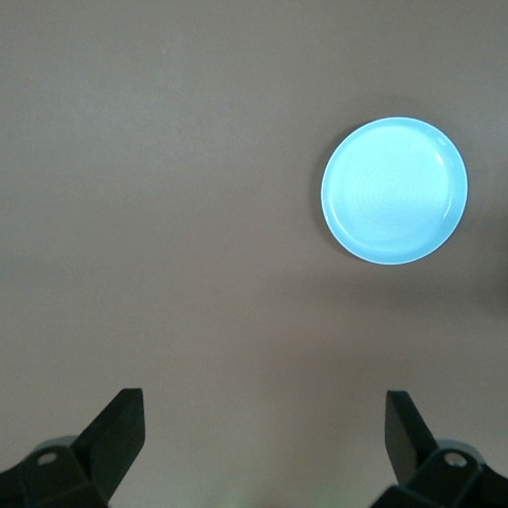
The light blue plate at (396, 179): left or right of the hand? right
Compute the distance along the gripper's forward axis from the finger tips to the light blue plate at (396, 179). approx. 15 inches
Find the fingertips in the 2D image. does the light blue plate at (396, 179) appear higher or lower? higher
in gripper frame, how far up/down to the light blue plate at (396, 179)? 5 inches up
